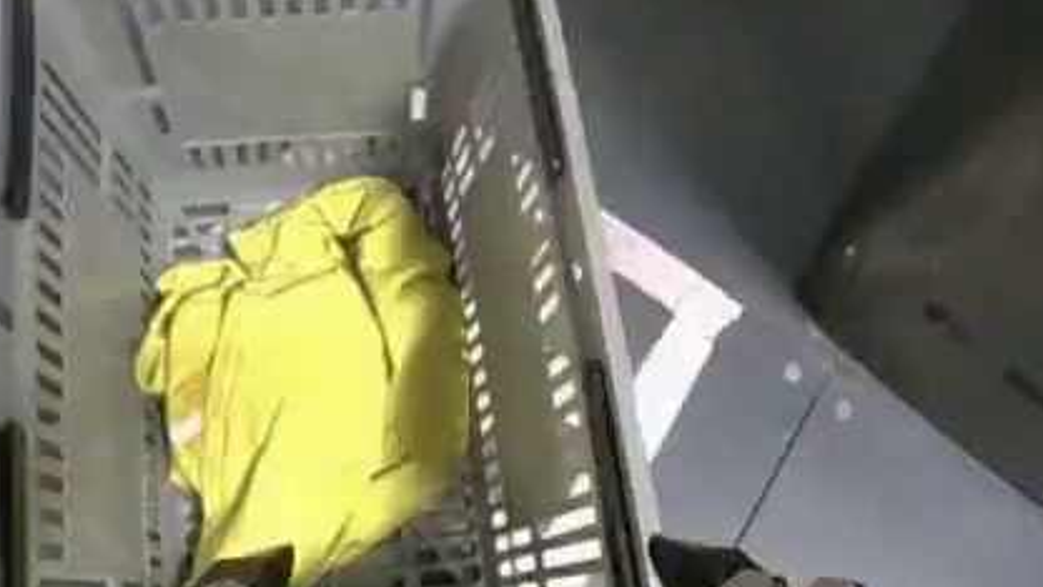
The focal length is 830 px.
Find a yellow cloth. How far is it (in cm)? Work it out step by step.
Location: (372, 395)
Endpoints: (265, 219), (360, 551)
Apparent span = √((360 − 265)² + (551 − 219)²) = 345 px
Physical span ≈ 24.4 cm
Depth = focal length × physical span / apparent span = 830 × 24.4 / 345 = 58.7 cm
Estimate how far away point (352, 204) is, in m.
0.61
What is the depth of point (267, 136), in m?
0.60
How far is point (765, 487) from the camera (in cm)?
65.7
